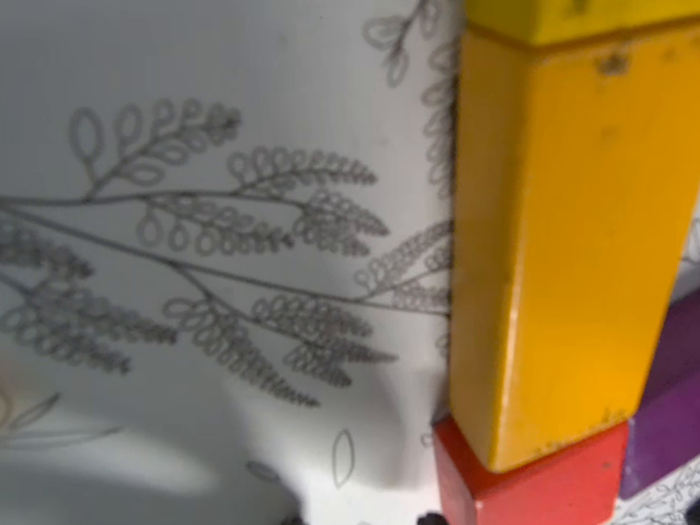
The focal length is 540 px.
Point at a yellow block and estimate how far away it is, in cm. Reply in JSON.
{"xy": [587, 125], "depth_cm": 5.6}
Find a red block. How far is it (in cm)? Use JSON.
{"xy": [524, 511], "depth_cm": 9.0}
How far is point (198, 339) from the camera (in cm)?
6.9
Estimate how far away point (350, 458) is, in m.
0.091
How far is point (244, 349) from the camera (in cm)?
7.2
